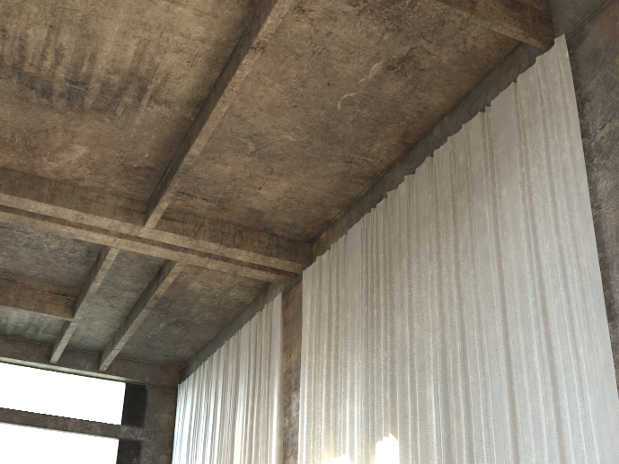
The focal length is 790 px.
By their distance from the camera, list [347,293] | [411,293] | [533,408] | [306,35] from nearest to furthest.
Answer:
[533,408] < [306,35] < [411,293] < [347,293]

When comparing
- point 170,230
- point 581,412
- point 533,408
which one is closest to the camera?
point 581,412

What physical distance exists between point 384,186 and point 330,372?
3503 millimetres

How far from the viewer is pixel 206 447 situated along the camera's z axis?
1964 centimetres

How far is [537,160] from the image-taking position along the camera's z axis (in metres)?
10.3

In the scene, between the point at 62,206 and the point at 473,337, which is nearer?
the point at 473,337

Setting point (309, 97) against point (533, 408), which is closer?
point (533, 408)

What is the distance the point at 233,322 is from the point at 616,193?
42.5 feet

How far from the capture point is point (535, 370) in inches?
367

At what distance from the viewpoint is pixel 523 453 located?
29.9ft

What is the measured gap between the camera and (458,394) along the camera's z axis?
10.6 metres

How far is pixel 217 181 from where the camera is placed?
583 inches

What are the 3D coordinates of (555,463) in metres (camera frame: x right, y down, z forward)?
(2.70, 2.54, 8.61)

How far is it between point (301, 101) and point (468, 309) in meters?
4.33

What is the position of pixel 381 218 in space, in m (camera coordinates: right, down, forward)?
(1.24, -0.22, 13.83)

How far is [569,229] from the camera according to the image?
30.8 ft

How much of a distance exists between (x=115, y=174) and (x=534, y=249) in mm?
8081

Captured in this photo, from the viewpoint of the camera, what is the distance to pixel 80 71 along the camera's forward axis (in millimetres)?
12184

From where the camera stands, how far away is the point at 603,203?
30.4 feet

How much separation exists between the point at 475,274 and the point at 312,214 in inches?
215

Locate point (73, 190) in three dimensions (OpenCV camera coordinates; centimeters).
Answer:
(-449, -79, 1493)

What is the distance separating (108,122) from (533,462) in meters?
8.59

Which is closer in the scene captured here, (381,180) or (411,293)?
(411,293)
